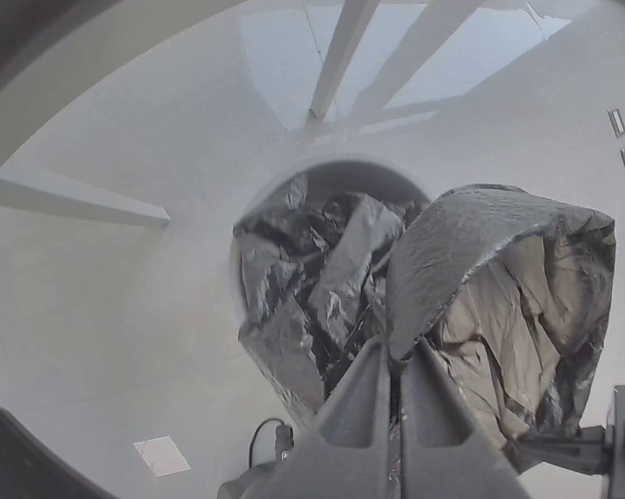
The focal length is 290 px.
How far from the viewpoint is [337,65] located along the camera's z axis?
0.327 meters

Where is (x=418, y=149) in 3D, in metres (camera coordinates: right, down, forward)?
(0.208, -0.198, 0.526)

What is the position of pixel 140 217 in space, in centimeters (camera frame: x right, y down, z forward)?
(-22.7, -3.2, 36.5)

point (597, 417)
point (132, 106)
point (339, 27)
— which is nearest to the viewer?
point (339, 27)

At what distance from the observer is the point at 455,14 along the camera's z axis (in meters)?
0.520

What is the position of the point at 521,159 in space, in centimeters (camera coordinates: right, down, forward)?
(51.0, -20.5, 56.5)

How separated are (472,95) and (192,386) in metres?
0.826

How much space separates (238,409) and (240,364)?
88 mm

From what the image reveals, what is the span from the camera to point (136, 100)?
17.71 inches

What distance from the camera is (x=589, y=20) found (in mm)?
608

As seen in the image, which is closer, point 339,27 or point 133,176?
point 339,27

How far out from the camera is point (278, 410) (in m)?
0.513

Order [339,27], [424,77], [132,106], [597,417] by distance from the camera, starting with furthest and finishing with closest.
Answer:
[597,417] > [424,77] > [132,106] > [339,27]

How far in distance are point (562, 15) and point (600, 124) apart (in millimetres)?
473

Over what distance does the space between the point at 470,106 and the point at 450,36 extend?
19.8 cm

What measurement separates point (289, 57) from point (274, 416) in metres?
0.659

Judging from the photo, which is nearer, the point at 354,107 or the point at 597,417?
the point at 354,107

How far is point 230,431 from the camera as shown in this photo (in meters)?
0.503

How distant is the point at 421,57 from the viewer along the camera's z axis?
1.691 ft

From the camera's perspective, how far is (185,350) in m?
0.488

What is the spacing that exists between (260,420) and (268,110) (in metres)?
0.549

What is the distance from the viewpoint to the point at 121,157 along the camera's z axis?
454 mm

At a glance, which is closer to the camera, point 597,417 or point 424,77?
point 424,77
